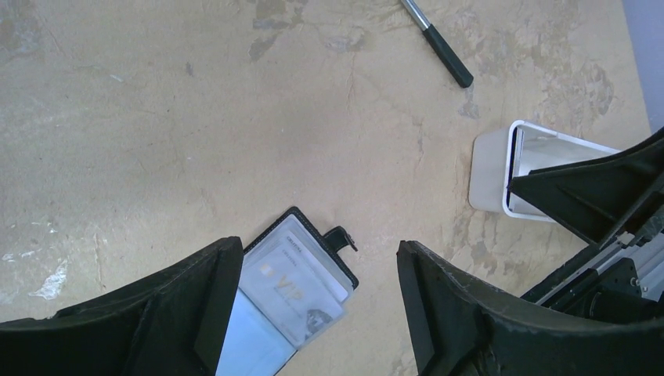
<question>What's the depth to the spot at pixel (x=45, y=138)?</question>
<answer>around 243 mm</answer>
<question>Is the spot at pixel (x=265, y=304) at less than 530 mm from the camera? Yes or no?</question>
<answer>yes</answer>
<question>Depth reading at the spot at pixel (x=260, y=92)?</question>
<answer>around 302 mm</answer>
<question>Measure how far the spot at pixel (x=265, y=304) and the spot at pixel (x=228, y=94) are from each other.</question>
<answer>around 184 mm</answer>
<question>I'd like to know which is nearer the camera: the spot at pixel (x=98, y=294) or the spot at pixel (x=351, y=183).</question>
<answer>the spot at pixel (x=98, y=294)</answer>
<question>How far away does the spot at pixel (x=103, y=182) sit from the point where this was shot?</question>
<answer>around 257 mm</answer>
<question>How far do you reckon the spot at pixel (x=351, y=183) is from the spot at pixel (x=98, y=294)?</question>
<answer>around 231 mm</answer>
